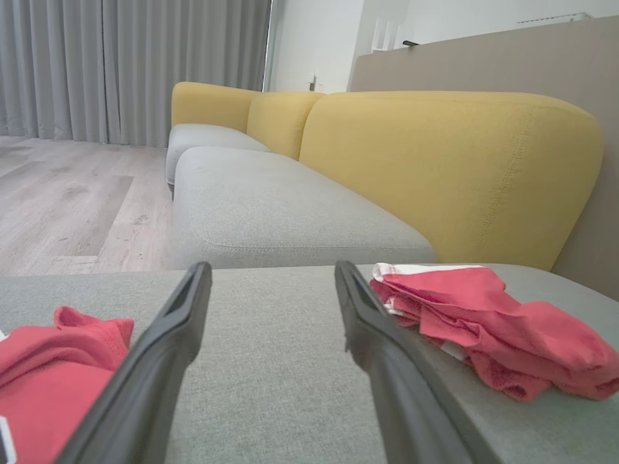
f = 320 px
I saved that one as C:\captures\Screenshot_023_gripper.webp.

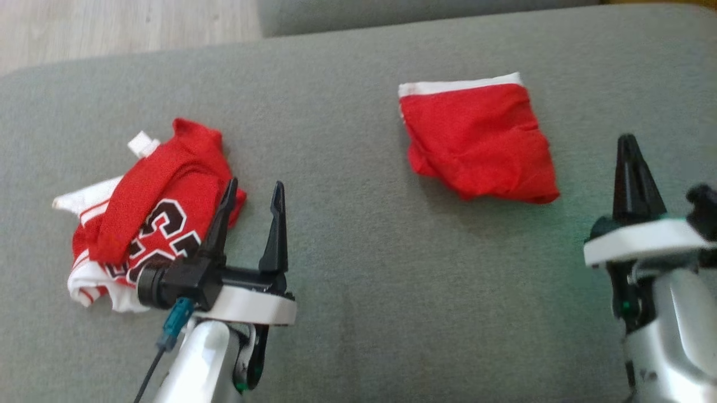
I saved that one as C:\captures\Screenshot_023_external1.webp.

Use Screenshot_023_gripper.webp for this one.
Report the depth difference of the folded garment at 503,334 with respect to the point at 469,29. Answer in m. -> -1.19 m
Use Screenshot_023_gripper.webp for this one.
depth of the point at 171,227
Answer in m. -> 1.34 m
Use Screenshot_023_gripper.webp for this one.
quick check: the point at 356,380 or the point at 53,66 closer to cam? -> the point at 356,380
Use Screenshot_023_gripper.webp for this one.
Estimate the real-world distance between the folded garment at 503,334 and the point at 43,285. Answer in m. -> 0.40 m
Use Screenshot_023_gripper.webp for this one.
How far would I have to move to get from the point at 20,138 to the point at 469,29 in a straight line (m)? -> 3.50 m
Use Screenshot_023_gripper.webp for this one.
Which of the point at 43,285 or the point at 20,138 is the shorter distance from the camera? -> the point at 43,285
